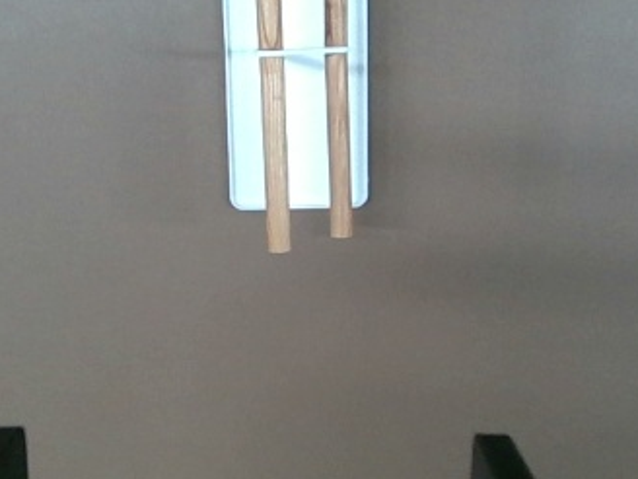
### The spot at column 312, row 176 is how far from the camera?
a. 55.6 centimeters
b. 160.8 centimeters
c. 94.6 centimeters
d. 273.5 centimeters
a

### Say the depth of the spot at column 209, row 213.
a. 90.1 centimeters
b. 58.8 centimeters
b

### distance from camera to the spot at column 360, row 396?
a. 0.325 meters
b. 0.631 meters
b

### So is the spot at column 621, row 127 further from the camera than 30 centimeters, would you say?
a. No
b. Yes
b

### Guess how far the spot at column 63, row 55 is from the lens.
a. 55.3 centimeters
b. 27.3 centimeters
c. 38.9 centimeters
a

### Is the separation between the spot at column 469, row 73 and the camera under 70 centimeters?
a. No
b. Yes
b

